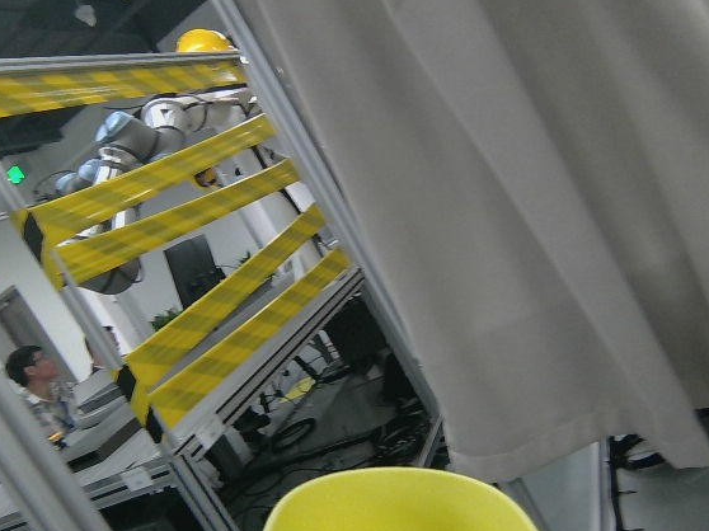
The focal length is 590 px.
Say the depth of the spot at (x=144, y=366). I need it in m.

Maybe 1.338 m.

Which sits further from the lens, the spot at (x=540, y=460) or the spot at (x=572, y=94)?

Looks like the spot at (x=540, y=460).

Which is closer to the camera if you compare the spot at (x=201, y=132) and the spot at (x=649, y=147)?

The spot at (x=649, y=147), by the look of it.

